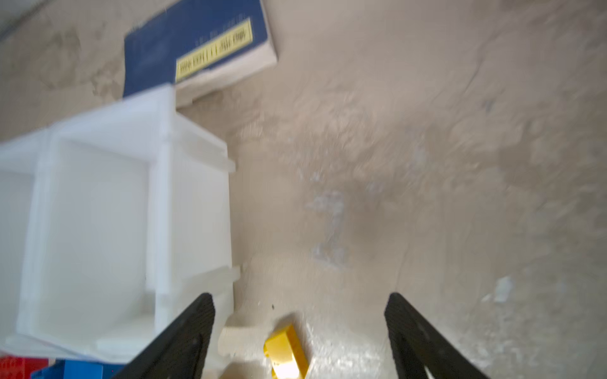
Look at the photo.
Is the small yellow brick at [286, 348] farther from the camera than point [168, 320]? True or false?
True.
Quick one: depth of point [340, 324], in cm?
16.2
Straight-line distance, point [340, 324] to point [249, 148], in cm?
16.0
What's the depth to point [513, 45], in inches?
6.1
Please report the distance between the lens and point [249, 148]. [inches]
8.1
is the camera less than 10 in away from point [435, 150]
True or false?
True.
